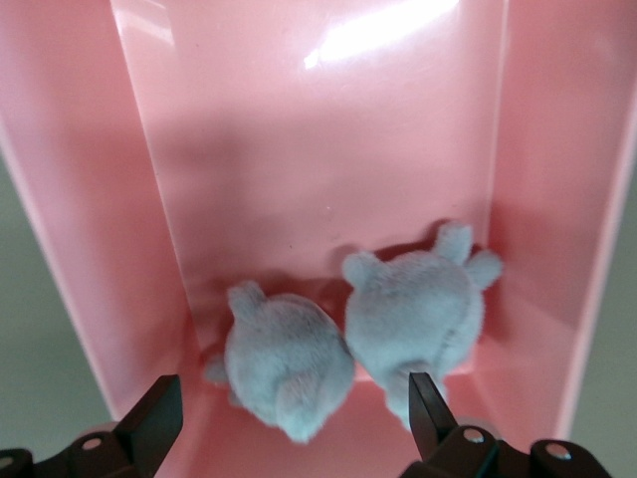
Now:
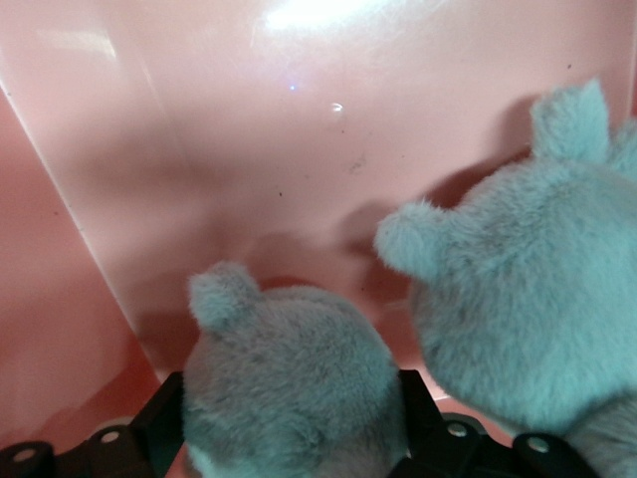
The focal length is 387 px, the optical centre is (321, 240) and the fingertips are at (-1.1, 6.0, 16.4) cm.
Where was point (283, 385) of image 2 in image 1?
[269, 342]
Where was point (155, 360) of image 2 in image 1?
[207, 335]
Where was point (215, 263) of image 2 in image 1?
[242, 280]
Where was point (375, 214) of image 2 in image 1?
[345, 252]
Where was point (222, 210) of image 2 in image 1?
[254, 247]
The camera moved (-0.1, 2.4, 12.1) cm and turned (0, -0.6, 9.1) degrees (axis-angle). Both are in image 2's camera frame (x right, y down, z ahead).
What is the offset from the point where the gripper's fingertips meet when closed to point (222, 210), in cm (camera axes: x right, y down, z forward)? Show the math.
Match in image 1: (254, 247)
Lens distortion: small
Without the rotation = (254, 247) rotated by (0, 0.6, -9.1) degrees = (260, 257)
Parallax in y = 257 - 210 = 47 px
Pixels from centre = 257 - 240 = 17 px
Depth = (focal length * move down - pixels from centre * move ahead) / parallax = (387 * 2.4 - 17 * 12.1) / 47 = (928.8 - 205.7) / 47 = 723.1 / 47 = 15.4 cm
Right of the camera = (x - centre x) * depth / focal length = (222 - 321) * 15.4 / 387 = -3.9 cm
Down from the camera = (y - centre y) * depth / focal length = (210 - 240) * 15.4 / 387 = -1.2 cm
From the fingertips = (right, down, depth) - fingertips = (-3.9, -1.2, 15.4) - (-1.1, 6.0, 16.4) = (-2.8, -7.2, -1.0) cm
Between the fingers? no
